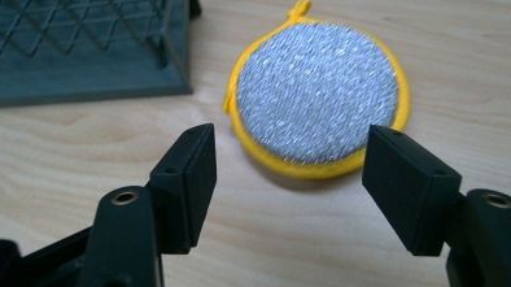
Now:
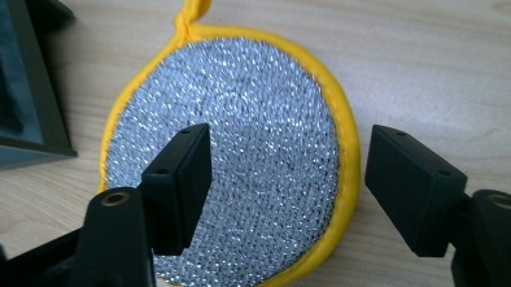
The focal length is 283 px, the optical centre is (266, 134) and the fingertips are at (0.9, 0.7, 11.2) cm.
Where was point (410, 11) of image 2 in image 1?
[432, 33]
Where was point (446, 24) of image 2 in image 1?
[454, 41]
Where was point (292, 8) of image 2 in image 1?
[356, 24]
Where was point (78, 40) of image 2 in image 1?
[203, 27]
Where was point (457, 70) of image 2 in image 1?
[462, 66]
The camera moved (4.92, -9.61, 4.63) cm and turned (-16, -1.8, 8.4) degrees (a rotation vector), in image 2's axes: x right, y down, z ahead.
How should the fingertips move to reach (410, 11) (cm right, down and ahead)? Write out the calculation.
Same point in image 1: (432, 33)
Lens distortion: small
With the camera's turn undone = (432, 33) rotated by (16, 1.8, -8.4) degrees = (449, -103)
Parallax in y = -103 - 11 = -114 px
Pixels from centre = -103 - 134 = -237 px
Depth = (focal length · move down - pixels from centre · move ahead) / parallax = (283 · (-9.61) - (-237) · 4.63) / (-114) = (-2719.63 - (-1097.31)) / (-114) = -1622.32 / (-114) = 14.2 cm
Right of the camera = (x - centre x) · depth / focal length = (410 - 266) · 14.2 / 283 = 7.2 cm
Down from the camera = (y - centre y) · depth / focal length = (11 - 134) · 14.2 / 283 = -6.2 cm
Offset = (right, down, depth) - fingertips = (7.2, -6.2, 14.2) - (0.9, 0.7, 11.2) = (6.3, -6.9, 3.0) cm
Between the fingers? no
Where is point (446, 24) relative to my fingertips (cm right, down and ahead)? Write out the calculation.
Same point in image 1: (454, 41)
Lens distortion: small
With the camera's turn undone = (454, 41) rotated by (16, 1.8, -8.4) degrees = (475, -97)
Parallax in y = -97 - 24 = -121 px
Pixels from centre = -97 - 134 = -231 px
Depth = (focal length · move down - pixels from centre · move ahead) / parallax = (283 · (-9.61) - (-231) · 4.63) / (-121) = (-2719.63 - (-1069.53)) / (-121) = -1650.1 / (-121) = 13.6 cm
Right of the camera ≈ 8.8 cm
Down from the camera ≈ -5.4 cm
Offset = (right, down, depth) - fingertips = (8.8, -5.4, 13.6) - (0.9, 0.7, 11.2) = (7.9, -6.1, 2.4) cm
Between the fingers? no
